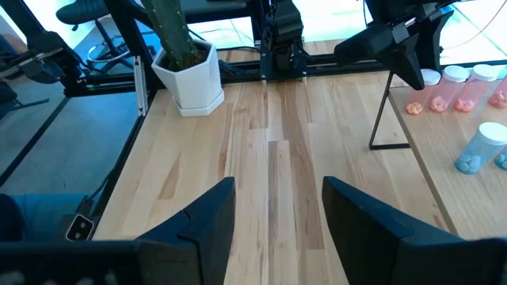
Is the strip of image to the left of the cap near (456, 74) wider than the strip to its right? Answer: Yes
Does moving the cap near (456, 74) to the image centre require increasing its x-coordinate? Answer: No
